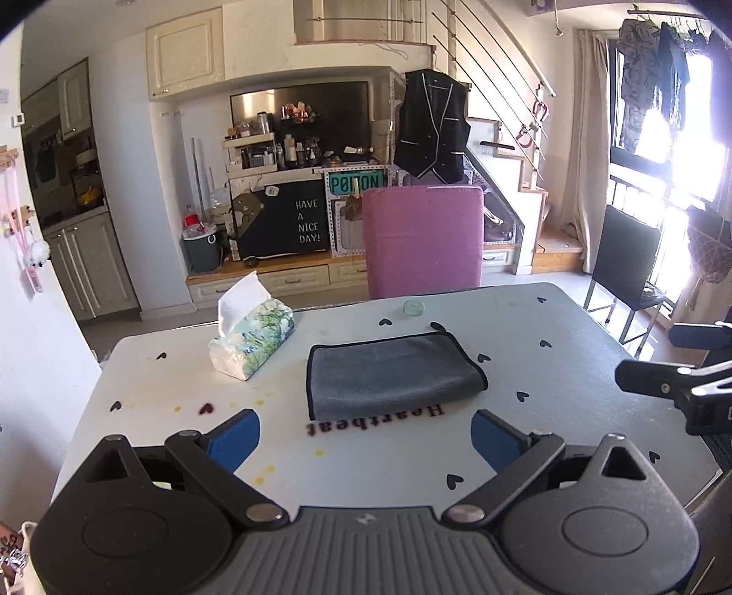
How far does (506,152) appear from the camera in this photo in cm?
192.1

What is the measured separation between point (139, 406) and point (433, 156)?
6.419ft

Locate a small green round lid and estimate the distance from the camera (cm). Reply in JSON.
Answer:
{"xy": [412, 308], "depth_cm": 77.4}

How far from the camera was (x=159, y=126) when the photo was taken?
1.535m

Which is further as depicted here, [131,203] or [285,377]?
[131,203]

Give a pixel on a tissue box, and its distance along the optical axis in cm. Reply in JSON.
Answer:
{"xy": [251, 336], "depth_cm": 60.5}

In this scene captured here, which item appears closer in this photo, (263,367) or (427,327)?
(263,367)

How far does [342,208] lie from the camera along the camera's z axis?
6.590 ft

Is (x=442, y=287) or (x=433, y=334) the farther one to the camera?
(x=442, y=287)

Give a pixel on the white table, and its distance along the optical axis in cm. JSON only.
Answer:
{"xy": [571, 366], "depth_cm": 59.9}

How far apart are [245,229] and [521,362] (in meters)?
1.957

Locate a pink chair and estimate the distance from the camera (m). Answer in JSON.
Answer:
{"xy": [422, 240], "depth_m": 1.962}

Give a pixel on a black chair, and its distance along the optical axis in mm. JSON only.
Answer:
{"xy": [627, 270], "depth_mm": 1400}

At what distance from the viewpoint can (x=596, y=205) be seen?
2309mm

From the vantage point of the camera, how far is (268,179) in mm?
1902

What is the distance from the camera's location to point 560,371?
1.942 ft

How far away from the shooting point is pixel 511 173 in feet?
6.652

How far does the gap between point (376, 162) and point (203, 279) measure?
1.384 m

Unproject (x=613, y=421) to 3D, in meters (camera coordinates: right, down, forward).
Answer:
(0.443, 0.157, 0.476)

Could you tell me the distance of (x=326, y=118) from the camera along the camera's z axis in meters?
2.022

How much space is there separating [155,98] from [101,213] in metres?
0.847

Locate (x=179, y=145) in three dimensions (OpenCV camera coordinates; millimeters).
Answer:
(-1299, -1318, 1867)
